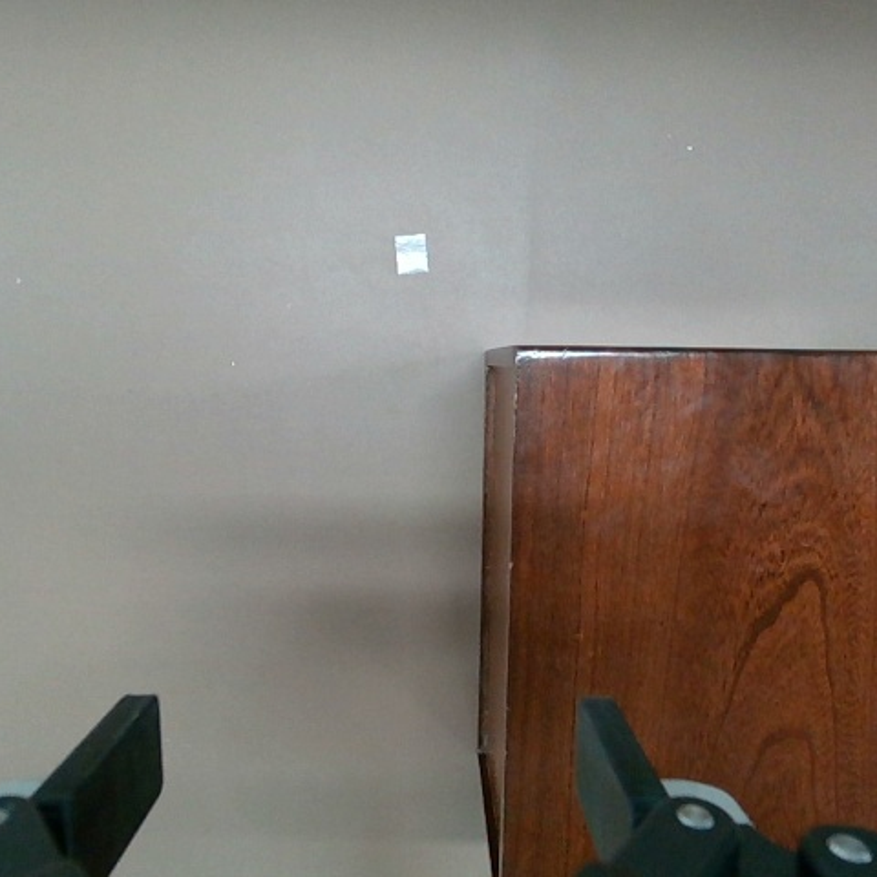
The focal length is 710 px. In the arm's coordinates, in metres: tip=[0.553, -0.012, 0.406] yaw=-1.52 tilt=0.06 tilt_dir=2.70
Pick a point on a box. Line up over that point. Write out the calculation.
Box: at (737, 605)
Spot straight below the gripper: (416, 452)
Gap right in the image ~ 0.172 m
Gap up in the image ~ -0.054 m
Image right, in the arm's axes = (cos(yaw), sin(yaw)) = (cos(-1.52), sin(-1.52)) = (0.051, -0.999)
Image up, in the arm's axes = (-sin(yaw), cos(yaw)) = (0.999, 0.051)
Move = gap right * image right + gap up * image up = 0.172 * (0.051, -0.999) + (-0.054) * (0.999, 0.051) = (-0.045, -0.175) m
New position = tip + move = (0.553, -0.012) + (-0.045, -0.175) = (0.508, -0.187) m
Length of the move = sqrt((-0.045)**2 + (-0.175)**2) = 0.181 m
Already lined up (within 0.02 m)? 0.181 >= 0.02, so no
